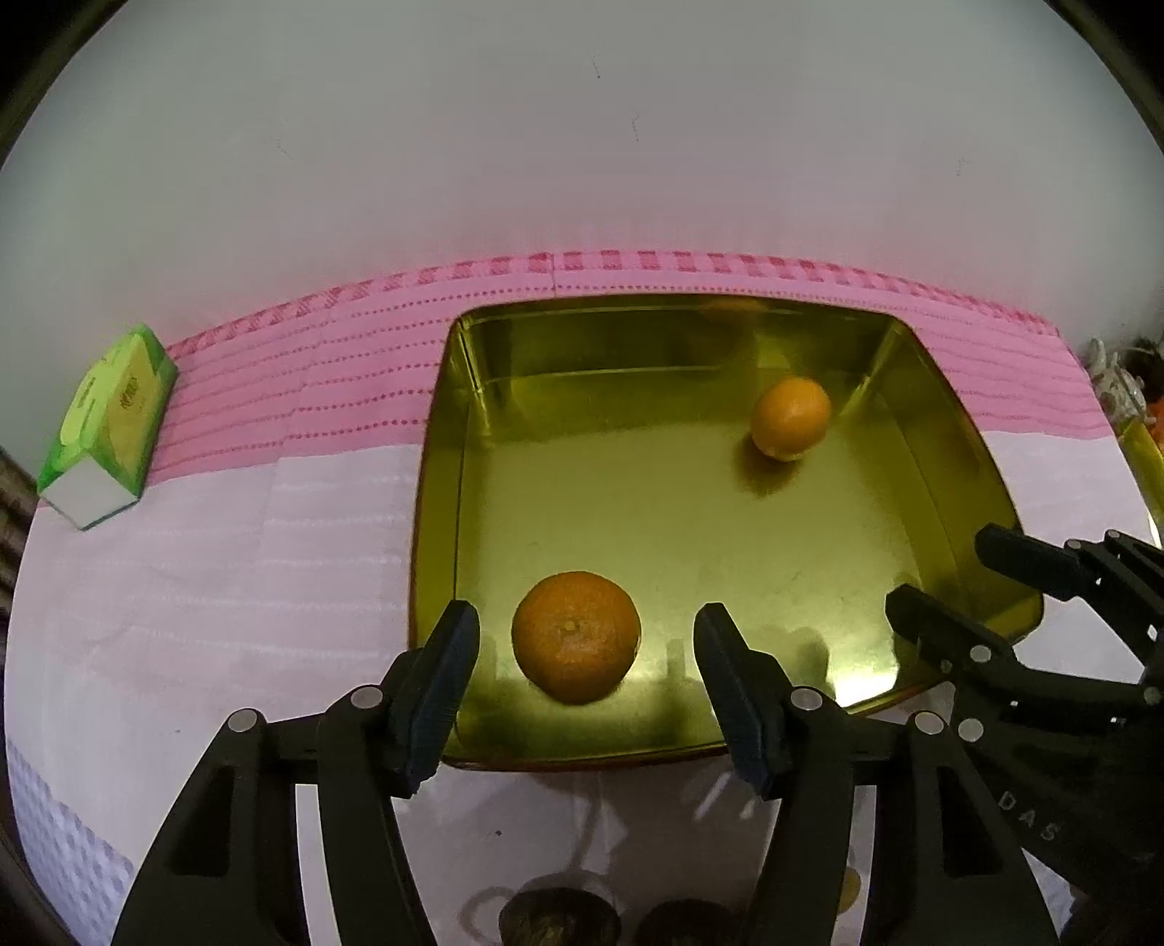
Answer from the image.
Can you see whether the square gold metal tray or the tangerine is farther from the camera?
the square gold metal tray

How far is the square gold metal tray located at (946, 466) away from the tangerine located at (577, 635)? [inches] Round it.
about 8 in

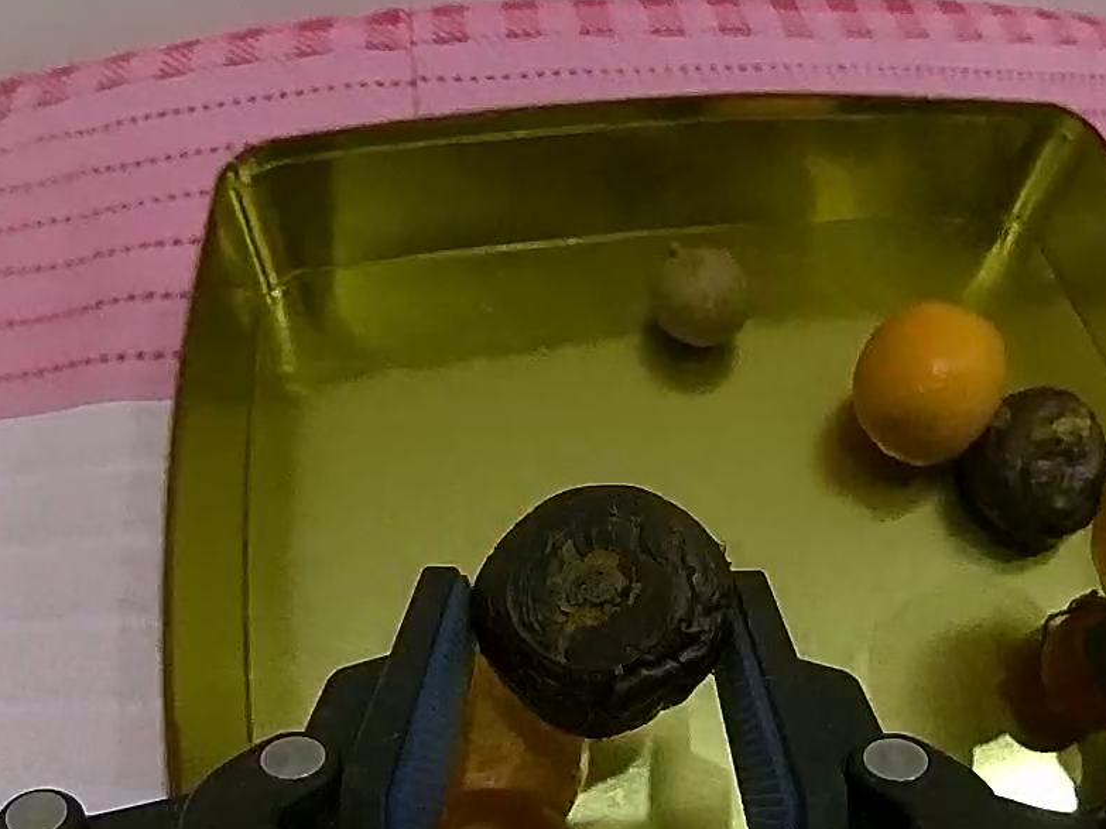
Can you see whether the dark wrinkled fruit located at (603, 629) or the gold tin tray is farther from the camera?
the gold tin tray

How far is the gold tin tray located at (332, 485) away from the dark wrinkled fruit located at (603, 629)? [inches] Round it.
about 4 in

